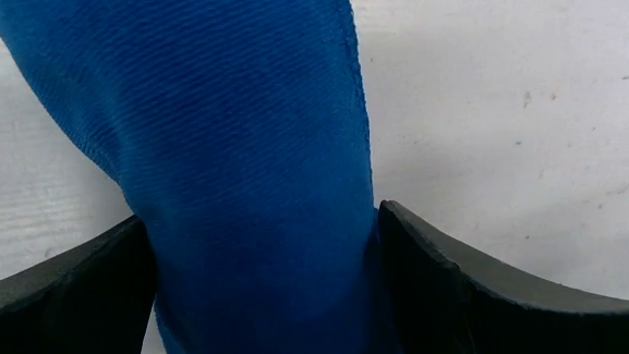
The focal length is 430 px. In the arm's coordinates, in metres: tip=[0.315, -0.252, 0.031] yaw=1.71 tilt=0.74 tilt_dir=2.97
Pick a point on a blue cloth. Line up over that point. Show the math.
Blue cloth: at (171, 11)
Spot straight below the gripper: (274, 209)
Error right in the image ~ -0.032 m
Error up in the image ~ 0.058 m
Image right, in the arm's axes = (cos(yaw), sin(yaw)) = (cos(1.71), sin(1.71)) = (-0.139, 0.990)
Image up, in the arm's axes = (-sin(yaw), cos(yaw)) = (-0.990, -0.139)
Move = error right * image right + error up * image up = -0.032 * (-0.139, 0.990) + 0.058 * (-0.990, -0.139) = (-0.053, -0.040) m
Goal = tip + move = (0.315, -0.252) + (-0.053, -0.040) = (0.262, -0.292) m
Length of the move = sqrt((-0.053)**2 + (-0.040)**2) = 0.066 m
Already lined up (within 0.02 m)? 0.066 >= 0.02, so no
